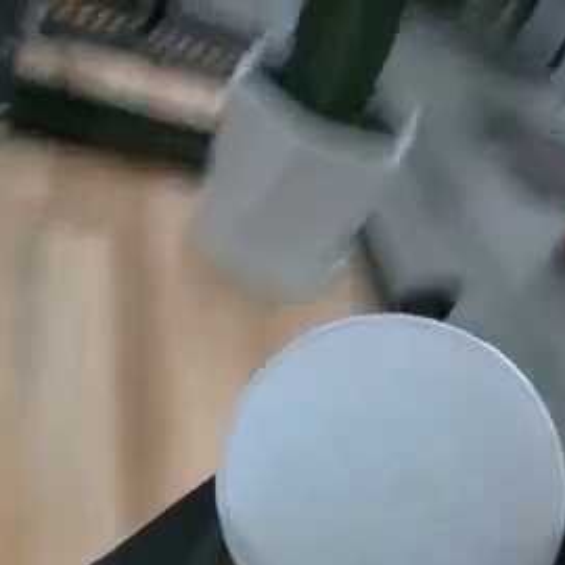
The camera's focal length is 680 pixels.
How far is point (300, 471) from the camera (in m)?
0.090
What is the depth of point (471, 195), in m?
3.020
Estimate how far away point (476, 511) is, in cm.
8.6
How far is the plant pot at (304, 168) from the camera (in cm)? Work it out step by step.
Physical size ≈ 12.8 cm
Edges: (209, 151), (369, 214)
Apparent size = √((369 - 209)² + (214 - 151)²) = 172 px
Distance from the camera = focal length × physical size / apparent size = 680 × 12.8 / 172 = 50.6 cm
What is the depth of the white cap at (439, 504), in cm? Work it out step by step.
Physical size ≈ 4.4 cm
Edges: (229, 441), (562, 541)
Apparent size = √((562 - 229)² + (541 - 441)²) = 348 px
Distance from the camera = focal length × physical size / apparent size = 680 × 4.4 / 348 = 8.6 cm
